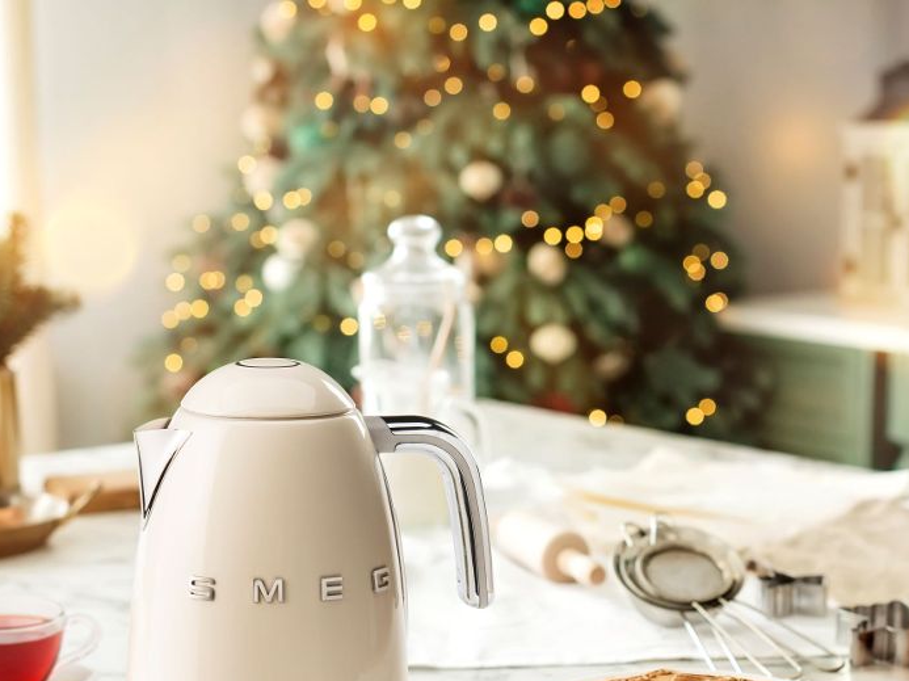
Query: Estimate how far from the lens the glass jar located at 417,356 is.
Result: approximately 2.08 m
Query: For my lab report, what is the width of the glass jar located at 417,356?
Result: approximately 0.10 m
Query: Give me a length estimate for the glass jar located at 417,356.
Result: approximately 0.27 m
Query: How far would I have to move to get from the cream electric kettle located at 280,598 to the white cloth on counter located at 600,515 in a straight line?
Result: approximately 0.68 m
